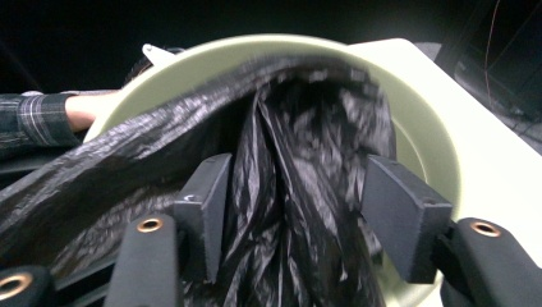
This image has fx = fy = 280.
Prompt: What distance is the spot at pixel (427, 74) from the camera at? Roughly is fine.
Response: ~524 mm.

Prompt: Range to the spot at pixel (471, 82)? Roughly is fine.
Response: ~1476 mm.

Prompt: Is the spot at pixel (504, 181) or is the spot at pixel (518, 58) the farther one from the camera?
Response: The spot at pixel (518, 58).

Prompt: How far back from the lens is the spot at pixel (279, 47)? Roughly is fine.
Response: ~226 mm.

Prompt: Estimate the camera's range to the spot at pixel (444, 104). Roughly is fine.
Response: ~471 mm.

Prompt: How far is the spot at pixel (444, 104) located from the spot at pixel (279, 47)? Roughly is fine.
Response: ~379 mm.

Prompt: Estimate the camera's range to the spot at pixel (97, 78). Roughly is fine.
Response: ~1188 mm.

